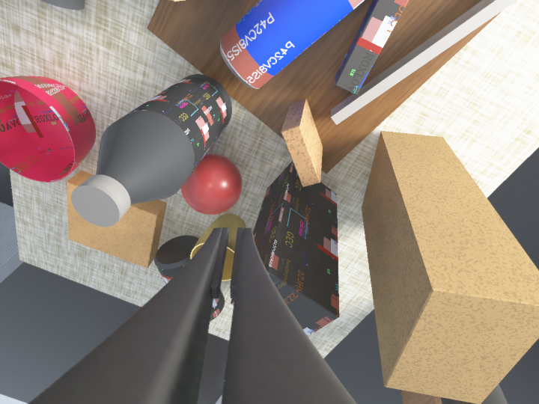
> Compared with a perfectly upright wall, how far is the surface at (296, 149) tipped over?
about 90 deg
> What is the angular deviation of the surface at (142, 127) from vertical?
about 28 deg
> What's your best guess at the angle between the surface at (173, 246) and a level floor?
about 90 deg
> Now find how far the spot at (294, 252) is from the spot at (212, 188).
about 120 millimetres
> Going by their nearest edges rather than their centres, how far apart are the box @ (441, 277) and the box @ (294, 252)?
about 32 millimetres
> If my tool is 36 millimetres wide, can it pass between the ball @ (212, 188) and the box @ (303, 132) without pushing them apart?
yes
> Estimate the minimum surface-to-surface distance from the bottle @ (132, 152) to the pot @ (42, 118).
about 99 millimetres
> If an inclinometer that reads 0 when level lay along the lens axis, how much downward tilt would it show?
about 55 deg
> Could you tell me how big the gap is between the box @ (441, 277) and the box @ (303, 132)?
about 57 millimetres
